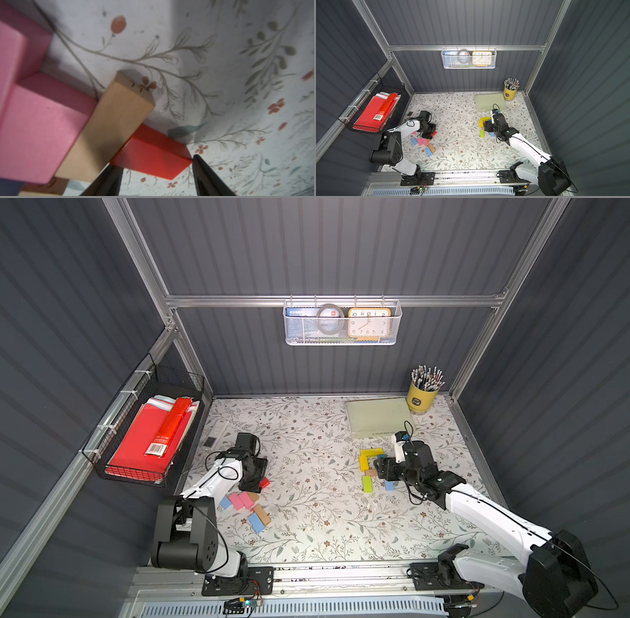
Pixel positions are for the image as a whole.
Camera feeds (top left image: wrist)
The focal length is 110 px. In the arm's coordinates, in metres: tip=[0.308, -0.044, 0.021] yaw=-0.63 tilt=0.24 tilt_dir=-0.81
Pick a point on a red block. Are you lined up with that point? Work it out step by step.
Red block: at (153, 157)
Spot straight below the gripper: (157, 159)
Error right in the picture ≈ -0.005 m
Error up in the picture ≈ 0.019 m
Picture right, in the arm's axes = (cos(yaw), sin(yaw)) = (cos(-0.63), sin(-0.63)) = (0.808, -0.589)
Picture up, in the arm's axes = (-sin(yaw), cos(yaw)) = (0.589, 0.808)
Move = error right × picture right + error up × picture up = -0.005 × (0.808, -0.589) + 0.019 × (0.589, 0.808) = (0.007, 0.018) m
Goal = tip + move = (0.308, -0.044) + (0.007, 0.018) = (0.315, -0.026) m
Length of the move = √(0.007² + 0.018²) = 0.019 m
Lined up (within 0.02 m)? 0.019 < 0.02, so yes
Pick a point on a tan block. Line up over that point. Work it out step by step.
Tan block: at (115, 121)
Spot straight below the gripper: (157, 159)
Error right in the picture ≈ -0.024 m
Error up in the picture ≈ 0.052 m
Picture right, in the arm's axes = (cos(yaw), sin(yaw)) = (cos(-0.63), sin(-0.63)) = (0.808, -0.589)
Picture up, in the arm's axes = (-sin(yaw), cos(yaw)) = (0.589, 0.808)
Move = error right × picture right + error up × picture up = -0.024 × (0.808, -0.589) + 0.052 × (0.589, 0.808) = (0.011, 0.056) m
Goal = tip + move = (0.308, -0.044) + (0.011, 0.056) = (0.319, 0.012) m
Length of the move = √(0.011² + 0.056²) = 0.057 m
Lined up already (within 0.02 m)? 0.057 ≥ 0.02, so no
